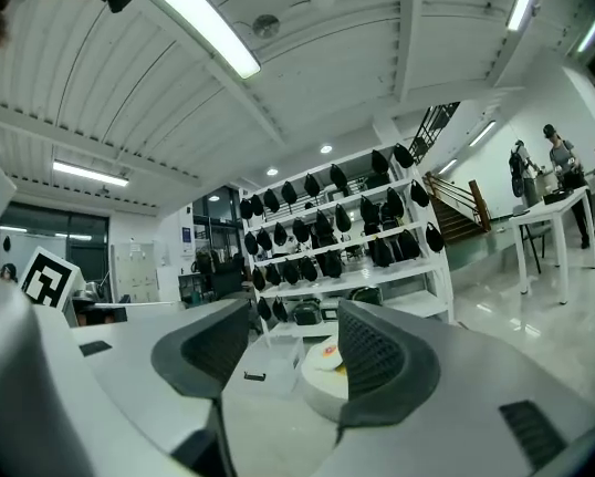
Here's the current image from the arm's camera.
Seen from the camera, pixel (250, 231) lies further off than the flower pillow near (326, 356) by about 0.87 metres.
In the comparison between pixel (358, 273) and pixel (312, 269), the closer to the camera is pixel (312, 269).
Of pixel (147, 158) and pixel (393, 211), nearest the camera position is pixel (393, 211).
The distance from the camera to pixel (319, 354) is 1.12 metres.
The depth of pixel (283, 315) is 1.73 metres.
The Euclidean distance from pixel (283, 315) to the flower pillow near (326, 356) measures 0.76 metres.
